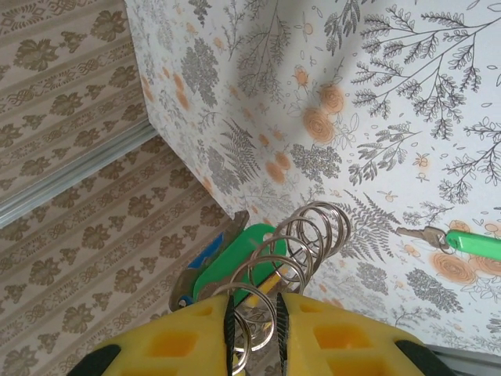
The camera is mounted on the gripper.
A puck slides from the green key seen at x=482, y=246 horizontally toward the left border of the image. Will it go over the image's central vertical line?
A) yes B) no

A

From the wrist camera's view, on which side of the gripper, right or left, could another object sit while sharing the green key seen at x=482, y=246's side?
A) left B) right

B

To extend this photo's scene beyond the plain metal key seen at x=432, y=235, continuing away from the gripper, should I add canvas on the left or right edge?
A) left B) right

B

